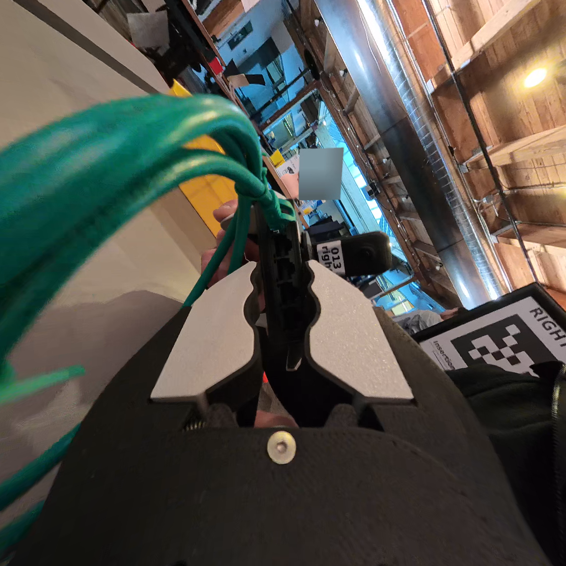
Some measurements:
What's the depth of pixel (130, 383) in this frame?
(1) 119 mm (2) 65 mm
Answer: 2
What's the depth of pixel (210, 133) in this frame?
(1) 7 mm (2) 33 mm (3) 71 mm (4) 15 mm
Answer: 3
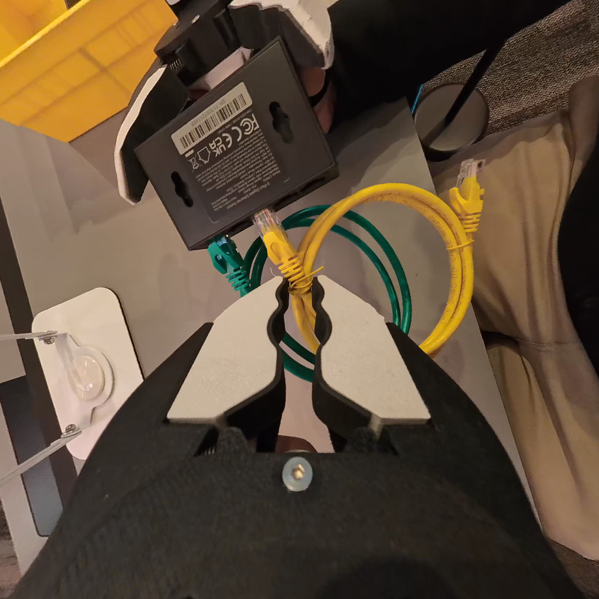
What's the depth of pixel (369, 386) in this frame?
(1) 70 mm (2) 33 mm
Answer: 1
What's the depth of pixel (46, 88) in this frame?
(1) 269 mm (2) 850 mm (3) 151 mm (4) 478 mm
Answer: 1
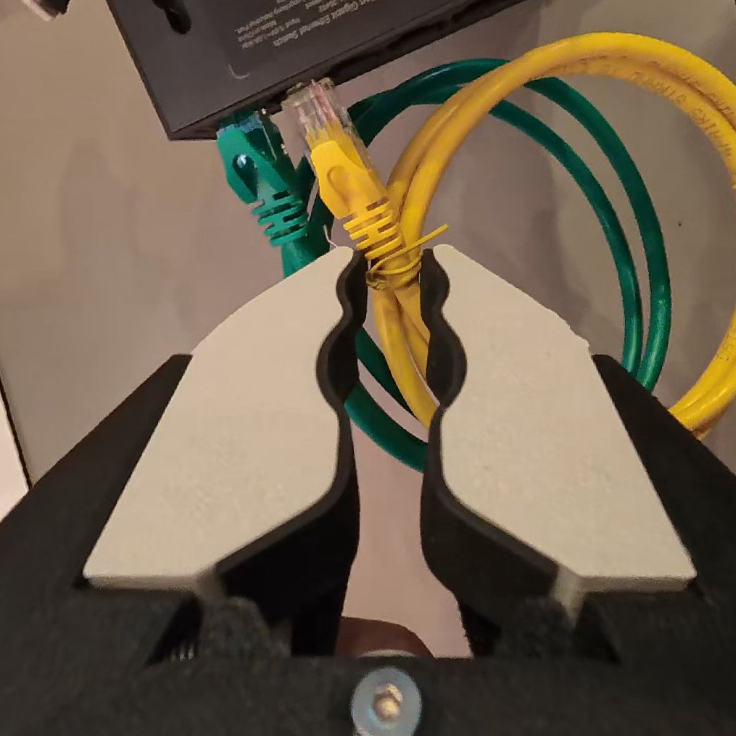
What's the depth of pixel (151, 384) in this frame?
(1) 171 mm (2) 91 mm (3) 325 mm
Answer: 2
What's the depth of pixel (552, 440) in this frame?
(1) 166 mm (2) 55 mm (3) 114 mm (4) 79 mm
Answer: 4
